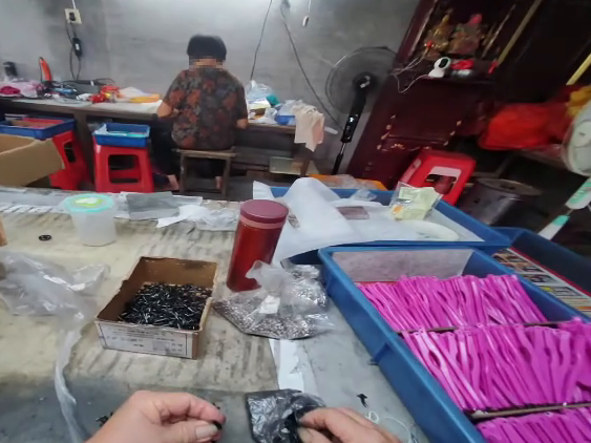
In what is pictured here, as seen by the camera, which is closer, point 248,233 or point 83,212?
point 248,233

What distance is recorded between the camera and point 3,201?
63.7 cm

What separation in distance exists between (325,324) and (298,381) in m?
0.110

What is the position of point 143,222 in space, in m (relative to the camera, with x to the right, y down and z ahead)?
(-0.325, 0.000, 0.658)

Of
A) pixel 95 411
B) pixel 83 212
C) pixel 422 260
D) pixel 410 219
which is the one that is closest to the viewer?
pixel 95 411

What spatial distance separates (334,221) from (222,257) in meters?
0.227

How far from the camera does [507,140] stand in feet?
7.457

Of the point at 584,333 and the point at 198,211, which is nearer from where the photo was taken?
the point at 584,333

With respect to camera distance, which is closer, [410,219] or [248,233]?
[248,233]

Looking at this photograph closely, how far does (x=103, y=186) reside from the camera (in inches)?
75.67

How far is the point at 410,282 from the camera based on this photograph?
1.605 ft

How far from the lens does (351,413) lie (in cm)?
27.4

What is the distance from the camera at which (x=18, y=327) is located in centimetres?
33.6

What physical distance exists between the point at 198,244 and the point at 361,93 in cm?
213.4

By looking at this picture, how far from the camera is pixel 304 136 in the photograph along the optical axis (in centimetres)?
229.7

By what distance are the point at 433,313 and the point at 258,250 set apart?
25.5 cm

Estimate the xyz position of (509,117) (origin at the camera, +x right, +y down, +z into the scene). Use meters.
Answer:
(1.143, -0.741, 2.194)

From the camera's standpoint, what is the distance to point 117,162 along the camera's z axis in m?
2.366

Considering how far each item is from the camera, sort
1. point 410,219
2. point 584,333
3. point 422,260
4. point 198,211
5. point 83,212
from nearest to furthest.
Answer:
1. point 584,333
2. point 83,212
3. point 422,260
4. point 198,211
5. point 410,219

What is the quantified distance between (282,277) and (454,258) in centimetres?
38.1

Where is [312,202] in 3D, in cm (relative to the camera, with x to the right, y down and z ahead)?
(3.1, -5.0, 70.4)

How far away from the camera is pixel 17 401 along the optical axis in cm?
25.4

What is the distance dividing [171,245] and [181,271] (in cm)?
14.9
